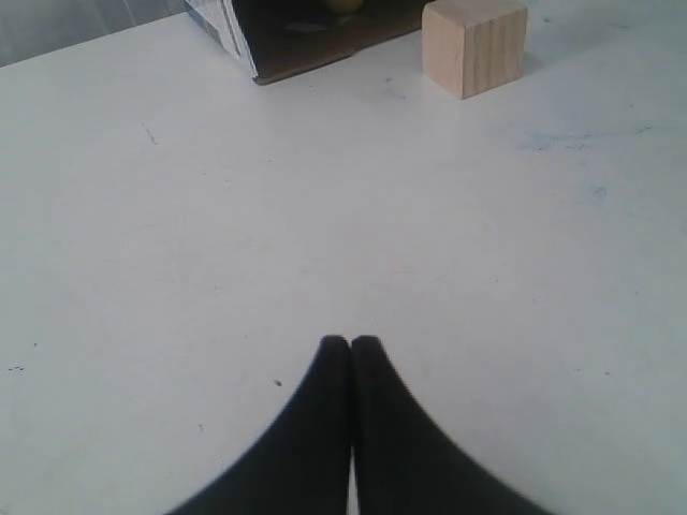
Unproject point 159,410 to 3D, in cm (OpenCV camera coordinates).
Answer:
(-8.9, 8.6, 26.0)

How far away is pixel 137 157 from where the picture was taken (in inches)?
17.15

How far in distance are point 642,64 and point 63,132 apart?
1.681ft

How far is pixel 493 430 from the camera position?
0.764 ft

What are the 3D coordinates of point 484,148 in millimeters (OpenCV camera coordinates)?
(106, -63, 393)

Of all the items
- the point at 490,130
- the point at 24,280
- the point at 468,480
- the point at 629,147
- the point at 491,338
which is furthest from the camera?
the point at 490,130

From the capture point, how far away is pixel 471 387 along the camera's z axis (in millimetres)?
249

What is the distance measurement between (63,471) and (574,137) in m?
0.378

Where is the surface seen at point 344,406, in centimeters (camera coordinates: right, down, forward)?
(0.0, 2.8, 8.7)

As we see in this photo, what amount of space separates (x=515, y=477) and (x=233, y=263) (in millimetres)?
196

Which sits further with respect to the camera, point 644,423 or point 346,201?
point 346,201

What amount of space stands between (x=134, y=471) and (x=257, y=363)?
0.072 m

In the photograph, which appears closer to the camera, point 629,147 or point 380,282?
point 380,282

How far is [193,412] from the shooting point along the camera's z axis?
257 mm

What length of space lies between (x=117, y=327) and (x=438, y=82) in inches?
12.94

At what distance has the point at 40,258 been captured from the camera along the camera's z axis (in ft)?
1.165

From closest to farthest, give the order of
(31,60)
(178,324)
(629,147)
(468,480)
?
(468,480) → (178,324) → (629,147) → (31,60)

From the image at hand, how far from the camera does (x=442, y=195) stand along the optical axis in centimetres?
35.8

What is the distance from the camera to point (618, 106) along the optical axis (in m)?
0.416

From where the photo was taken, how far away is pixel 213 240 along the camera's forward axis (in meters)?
0.349

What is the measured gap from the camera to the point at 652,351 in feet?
0.833

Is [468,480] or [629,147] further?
[629,147]

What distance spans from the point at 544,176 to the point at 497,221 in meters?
0.059
